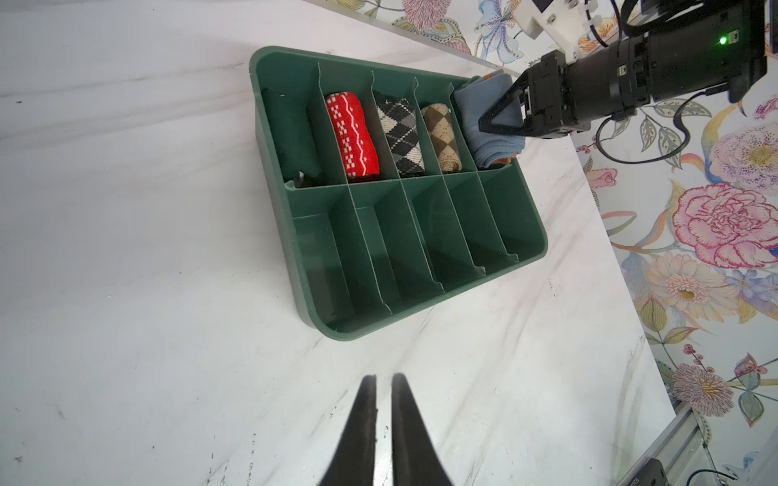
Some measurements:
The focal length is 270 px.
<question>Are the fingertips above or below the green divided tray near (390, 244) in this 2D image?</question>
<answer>Below.</answer>
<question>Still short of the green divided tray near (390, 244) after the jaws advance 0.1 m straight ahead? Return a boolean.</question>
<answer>True</answer>
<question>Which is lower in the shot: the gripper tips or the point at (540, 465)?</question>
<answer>The point at (540, 465).</answer>
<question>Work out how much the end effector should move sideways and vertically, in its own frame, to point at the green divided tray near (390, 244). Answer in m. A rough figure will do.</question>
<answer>0.01 m right and 0.06 m down.</answer>
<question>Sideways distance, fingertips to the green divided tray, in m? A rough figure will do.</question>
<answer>0.01 m right.</answer>
